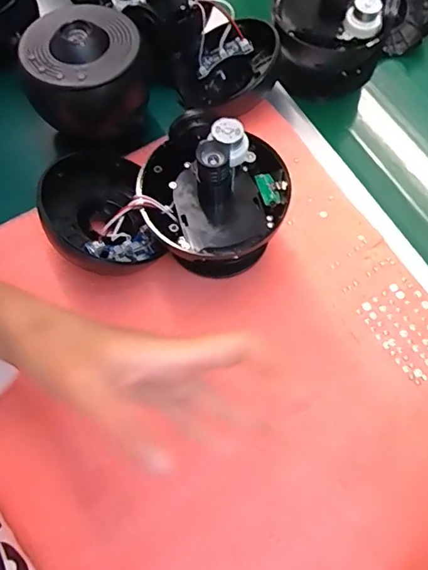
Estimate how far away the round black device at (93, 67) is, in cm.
42.1
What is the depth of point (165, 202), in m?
0.317
